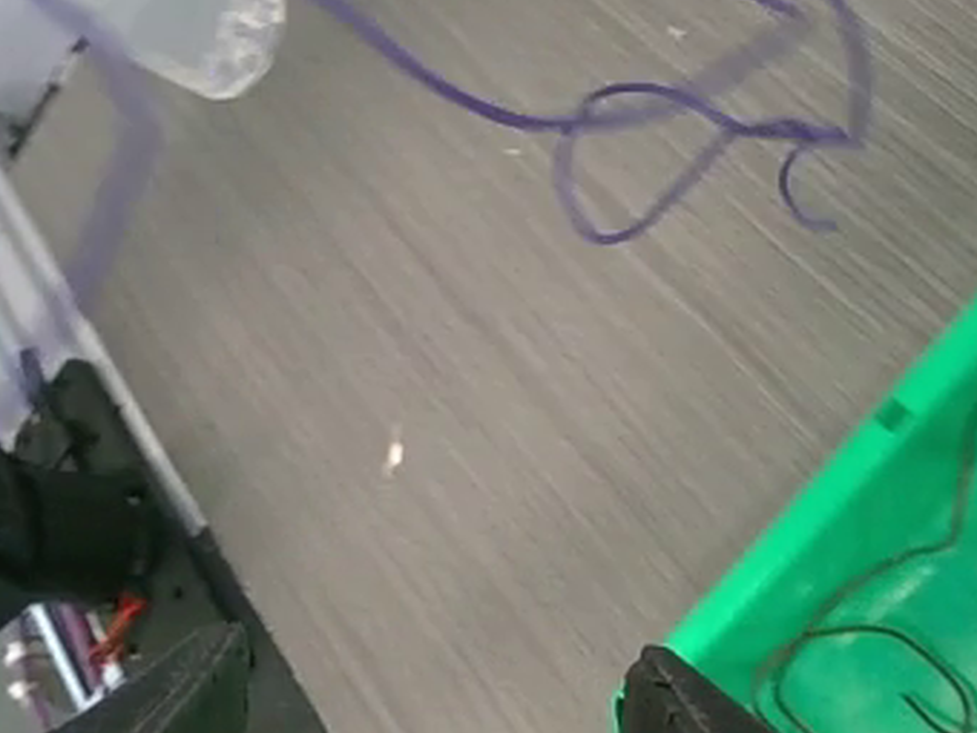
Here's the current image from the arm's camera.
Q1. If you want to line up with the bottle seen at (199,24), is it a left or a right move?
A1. left

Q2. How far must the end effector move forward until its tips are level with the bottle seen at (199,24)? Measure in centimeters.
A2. 39.9

